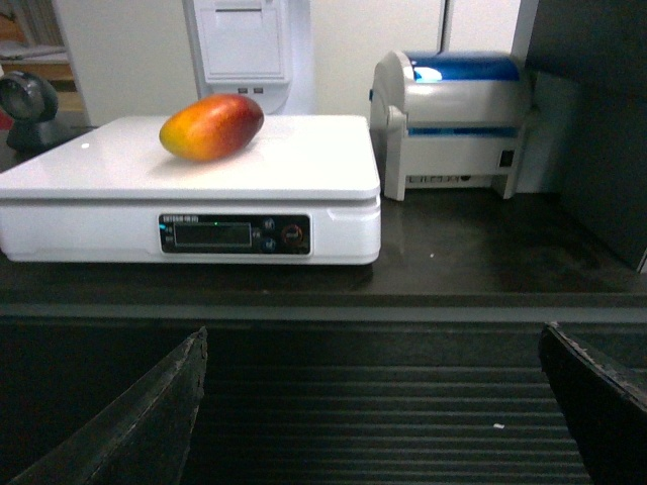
width across the dark red mango	5.7 cm
distant one of the dark red mango, the white label printer	The white label printer
